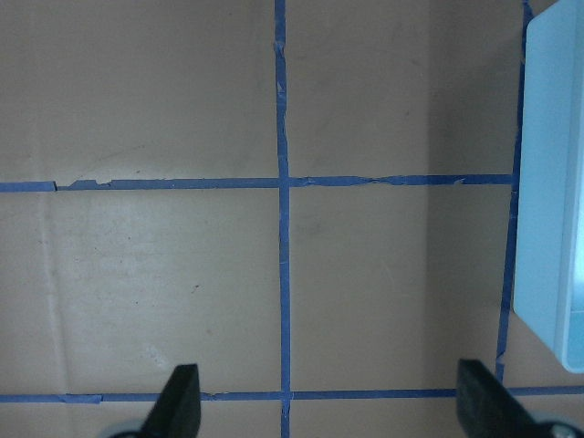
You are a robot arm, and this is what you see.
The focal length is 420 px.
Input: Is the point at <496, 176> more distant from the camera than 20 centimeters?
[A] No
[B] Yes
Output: [B]
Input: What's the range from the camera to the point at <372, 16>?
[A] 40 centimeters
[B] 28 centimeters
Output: [A]
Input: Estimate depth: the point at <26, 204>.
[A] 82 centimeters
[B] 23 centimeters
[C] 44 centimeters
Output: [C]
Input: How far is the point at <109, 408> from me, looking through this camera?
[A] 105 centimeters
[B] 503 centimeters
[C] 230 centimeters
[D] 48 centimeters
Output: [D]
